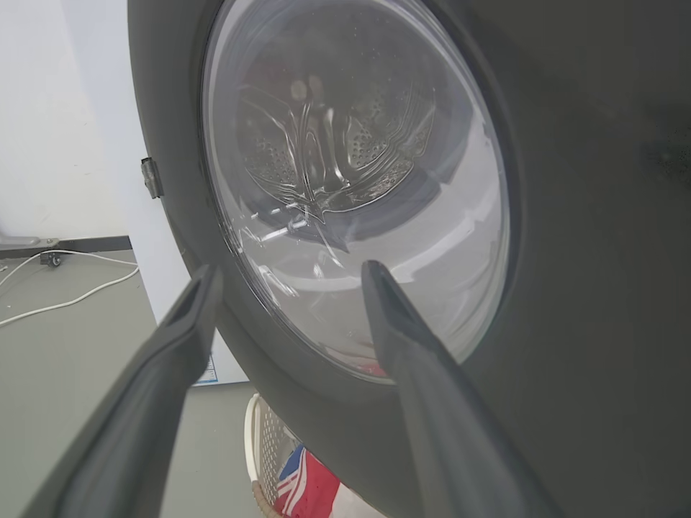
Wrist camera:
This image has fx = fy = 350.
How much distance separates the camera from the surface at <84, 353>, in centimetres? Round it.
74 centimetres.
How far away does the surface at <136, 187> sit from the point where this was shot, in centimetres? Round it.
42 centimetres.
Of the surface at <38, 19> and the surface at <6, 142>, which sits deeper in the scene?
The surface at <6, 142>.
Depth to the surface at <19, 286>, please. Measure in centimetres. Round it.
92 centimetres.
